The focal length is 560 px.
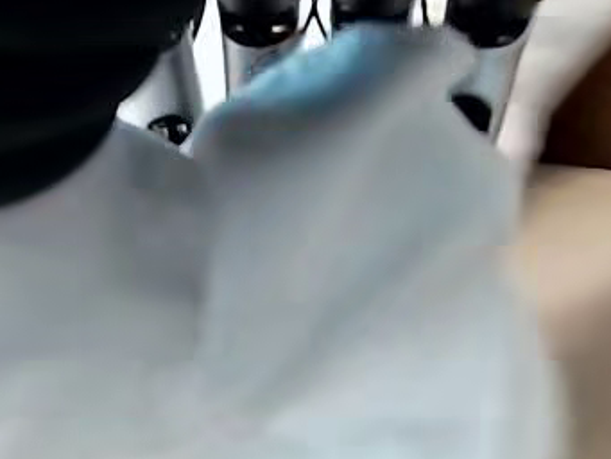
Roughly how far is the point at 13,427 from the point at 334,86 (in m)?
0.07

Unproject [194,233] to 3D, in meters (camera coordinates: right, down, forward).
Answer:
(-0.017, 0.001, 0.085)

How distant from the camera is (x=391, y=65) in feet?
0.30

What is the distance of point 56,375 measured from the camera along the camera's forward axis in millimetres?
81

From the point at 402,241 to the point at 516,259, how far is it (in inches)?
8.59

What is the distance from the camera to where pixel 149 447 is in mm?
86

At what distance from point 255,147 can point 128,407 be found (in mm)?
44

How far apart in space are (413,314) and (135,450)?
49 millimetres

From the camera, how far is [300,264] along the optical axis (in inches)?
3.43

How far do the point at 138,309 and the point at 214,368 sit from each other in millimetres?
15

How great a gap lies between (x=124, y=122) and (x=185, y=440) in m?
0.05

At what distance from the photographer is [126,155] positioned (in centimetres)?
8.1

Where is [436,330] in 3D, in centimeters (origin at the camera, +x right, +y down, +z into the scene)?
(2.2, 1.7, 9.5)

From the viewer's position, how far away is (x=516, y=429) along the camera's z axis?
0.10 meters

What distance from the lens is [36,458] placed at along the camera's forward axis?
0.08 meters

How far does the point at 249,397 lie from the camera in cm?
8.7

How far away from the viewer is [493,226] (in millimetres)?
98

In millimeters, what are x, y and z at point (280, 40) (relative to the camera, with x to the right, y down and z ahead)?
(-5, -37, 111)
